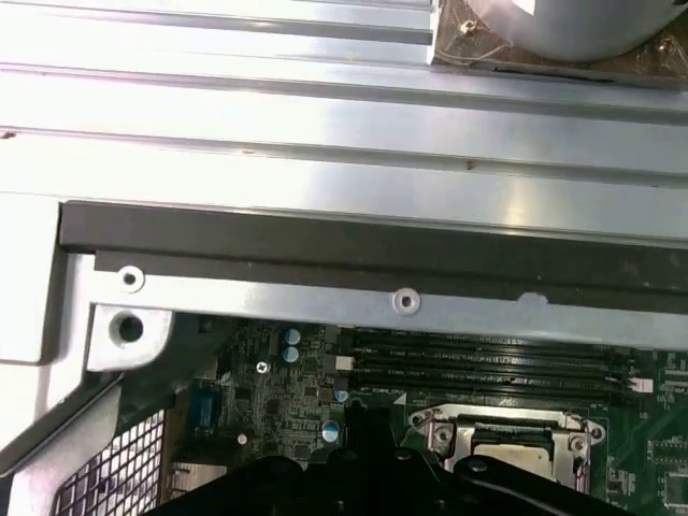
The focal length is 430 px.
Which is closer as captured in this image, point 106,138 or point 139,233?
point 139,233

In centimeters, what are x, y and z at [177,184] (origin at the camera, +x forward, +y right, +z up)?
(25.2, -9.7, 4.7)

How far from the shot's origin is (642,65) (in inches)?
10.00

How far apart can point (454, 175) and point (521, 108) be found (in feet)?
0.201

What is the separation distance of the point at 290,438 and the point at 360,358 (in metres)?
0.055

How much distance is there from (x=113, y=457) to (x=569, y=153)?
281 millimetres

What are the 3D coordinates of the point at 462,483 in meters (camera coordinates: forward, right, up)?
(0.106, 0.030, -0.055)

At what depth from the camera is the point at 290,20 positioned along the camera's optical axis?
10.35 inches

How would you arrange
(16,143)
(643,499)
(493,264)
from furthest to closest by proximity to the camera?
(16,143), (643,499), (493,264)

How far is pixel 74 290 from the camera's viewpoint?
0.078 metres

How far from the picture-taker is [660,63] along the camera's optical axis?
25.4cm

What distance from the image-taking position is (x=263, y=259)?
7.6cm

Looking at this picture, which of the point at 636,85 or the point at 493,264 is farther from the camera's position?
the point at 636,85

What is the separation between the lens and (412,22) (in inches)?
10.38

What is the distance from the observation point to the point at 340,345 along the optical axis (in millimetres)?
206

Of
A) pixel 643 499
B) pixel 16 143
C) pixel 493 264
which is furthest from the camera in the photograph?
pixel 16 143

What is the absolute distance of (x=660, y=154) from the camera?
10.23 inches

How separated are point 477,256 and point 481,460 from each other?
64 mm

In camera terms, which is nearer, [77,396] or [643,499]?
[77,396]

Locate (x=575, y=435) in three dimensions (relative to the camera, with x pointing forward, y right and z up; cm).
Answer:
(21.5, 11.9, -8.8)

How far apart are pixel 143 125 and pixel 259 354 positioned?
155 millimetres

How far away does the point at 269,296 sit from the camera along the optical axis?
0.077m

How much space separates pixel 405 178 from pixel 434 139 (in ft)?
0.102
